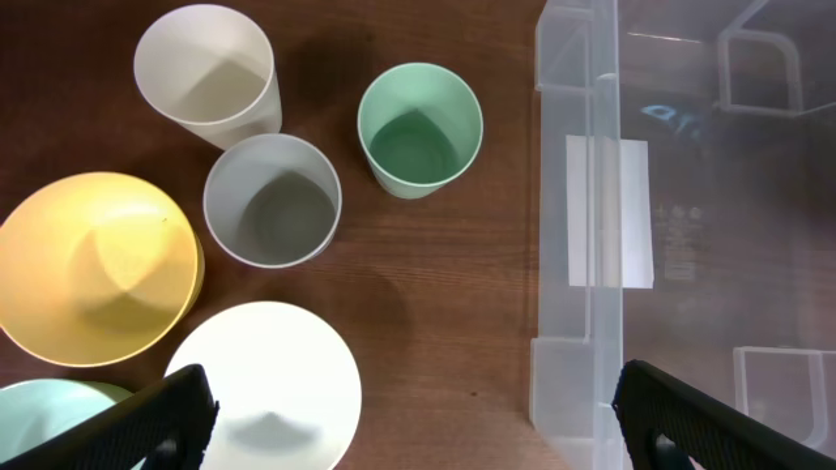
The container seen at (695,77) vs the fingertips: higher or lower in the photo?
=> The container seen at (695,77) is higher in the photo.
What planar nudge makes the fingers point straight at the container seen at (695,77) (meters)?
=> You point straight at the container seen at (695,77) after moving 0.249 meters to the right and 0.034 meters up.
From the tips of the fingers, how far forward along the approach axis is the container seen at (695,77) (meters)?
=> The gripper's remaining advance to be level with the container seen at (695,77) is 0.332 meters.
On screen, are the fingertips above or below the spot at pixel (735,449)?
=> The fingertips appear above the spot at pixel (735,449) in the camera image.
